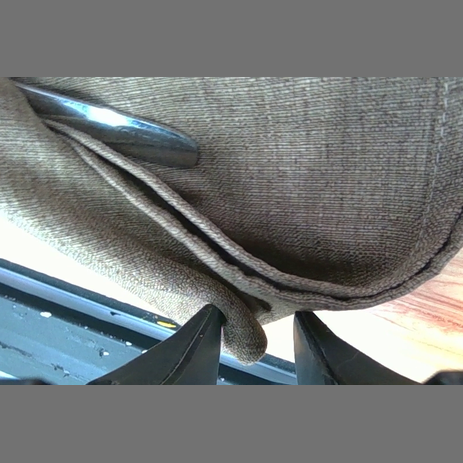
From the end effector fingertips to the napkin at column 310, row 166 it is 6.3 cm.
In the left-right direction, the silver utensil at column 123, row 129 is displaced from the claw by 4.4 cm to the left.
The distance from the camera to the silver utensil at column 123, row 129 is 12.1 cm.
